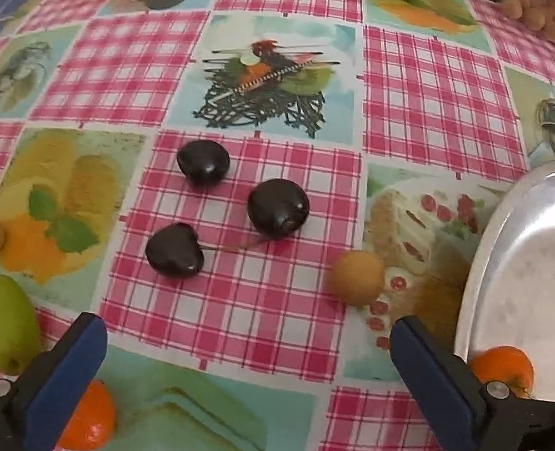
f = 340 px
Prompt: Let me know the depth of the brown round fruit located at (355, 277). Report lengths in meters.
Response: 0.143

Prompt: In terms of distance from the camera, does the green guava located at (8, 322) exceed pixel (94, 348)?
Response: yes

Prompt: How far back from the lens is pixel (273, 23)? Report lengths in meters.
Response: 0.228

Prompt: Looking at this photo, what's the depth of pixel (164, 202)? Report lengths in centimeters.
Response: 17.8

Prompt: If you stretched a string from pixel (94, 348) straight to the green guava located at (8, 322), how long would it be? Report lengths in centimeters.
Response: 8.3

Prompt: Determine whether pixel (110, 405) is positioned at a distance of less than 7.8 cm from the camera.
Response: no

